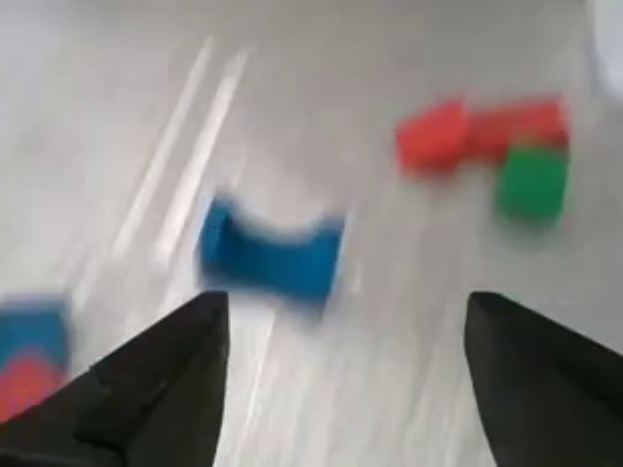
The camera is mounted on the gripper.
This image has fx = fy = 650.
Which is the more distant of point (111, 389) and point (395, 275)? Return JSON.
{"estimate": "point (395, 275)"}
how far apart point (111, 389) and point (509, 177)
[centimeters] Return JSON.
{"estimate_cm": 29.1}
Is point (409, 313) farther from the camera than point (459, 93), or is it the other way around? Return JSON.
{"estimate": "point (459, 93)"}
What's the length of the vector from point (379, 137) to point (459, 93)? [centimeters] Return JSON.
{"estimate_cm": 6.3}
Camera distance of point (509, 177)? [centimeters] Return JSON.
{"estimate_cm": 33.1}
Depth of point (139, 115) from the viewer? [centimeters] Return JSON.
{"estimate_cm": 35.2}
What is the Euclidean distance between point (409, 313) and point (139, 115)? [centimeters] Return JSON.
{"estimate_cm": 18.0}
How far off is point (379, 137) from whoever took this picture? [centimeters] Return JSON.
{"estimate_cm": 36.2}
